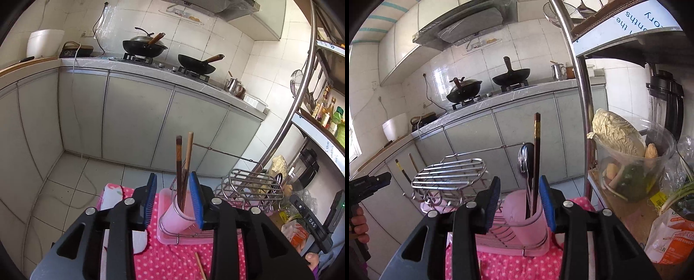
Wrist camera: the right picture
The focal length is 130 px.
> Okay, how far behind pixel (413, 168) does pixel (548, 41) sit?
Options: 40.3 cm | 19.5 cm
19.5 cm
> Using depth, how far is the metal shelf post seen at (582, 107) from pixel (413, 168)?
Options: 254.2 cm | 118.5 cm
118.5 cm
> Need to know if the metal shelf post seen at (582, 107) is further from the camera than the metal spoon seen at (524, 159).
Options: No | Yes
Yes
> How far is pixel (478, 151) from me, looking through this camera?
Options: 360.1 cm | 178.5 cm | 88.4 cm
88.4 cm
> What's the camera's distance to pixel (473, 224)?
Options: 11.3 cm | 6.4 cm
6.4 cm
